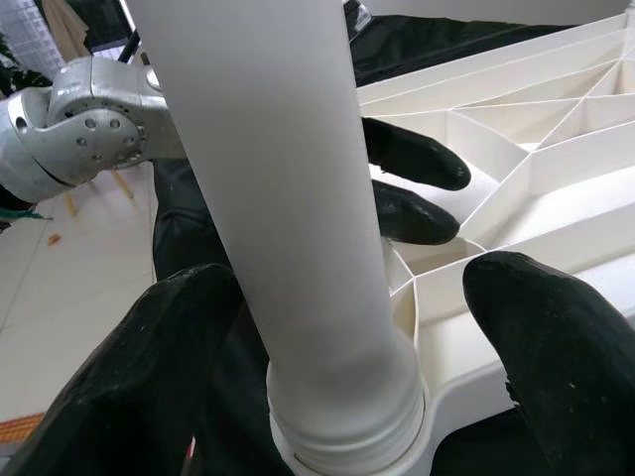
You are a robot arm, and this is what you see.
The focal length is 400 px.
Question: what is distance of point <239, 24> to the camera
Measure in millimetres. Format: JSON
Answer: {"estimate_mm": 62}

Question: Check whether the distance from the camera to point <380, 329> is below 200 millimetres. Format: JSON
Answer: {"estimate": true}

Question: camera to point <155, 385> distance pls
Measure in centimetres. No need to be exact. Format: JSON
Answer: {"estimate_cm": 6}

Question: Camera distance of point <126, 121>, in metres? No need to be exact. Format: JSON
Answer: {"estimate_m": 0.23}

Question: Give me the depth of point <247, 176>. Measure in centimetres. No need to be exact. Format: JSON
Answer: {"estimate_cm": 7}

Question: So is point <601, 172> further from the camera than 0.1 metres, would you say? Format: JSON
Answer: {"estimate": true}

